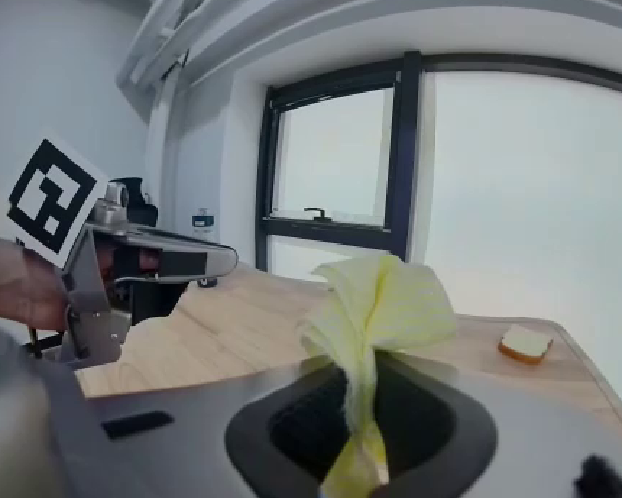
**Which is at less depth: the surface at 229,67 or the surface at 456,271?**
Of the surface at 229,67 and the surface at 456,271, the shallower in depth is the surface at 456,271.

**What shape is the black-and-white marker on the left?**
It is a square, tilted onto an angle.

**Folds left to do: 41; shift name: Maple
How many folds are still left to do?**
There are 41 folds left to do.

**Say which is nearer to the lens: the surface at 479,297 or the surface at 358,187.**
In the comparison between the surface at 479,297 and the surface at 358,187, the closer to the camera is the surface at 479,297.

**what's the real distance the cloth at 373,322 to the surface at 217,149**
The surface at 217,149 lies at a distance from the cloth at 373,322 of about 54.0in.

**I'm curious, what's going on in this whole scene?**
In a bright room with pale walls and a dark-framed window, a crumpled yellow cloth is at the gripper in the foreground, above a wooden tabletop. A piece of bread lies on the table to the right. On the left, a hand is at another metal gripper that carries a black-and-white square marker.

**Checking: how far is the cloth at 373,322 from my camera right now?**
Relative to the camera, the cloth at 373,322 sits at a depth of 3.9in.

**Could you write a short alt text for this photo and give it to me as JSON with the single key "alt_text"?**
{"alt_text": "A gripper holds a yellow cloth above a wooden table near a dark-framed window, with a slice of bread off to the right."}

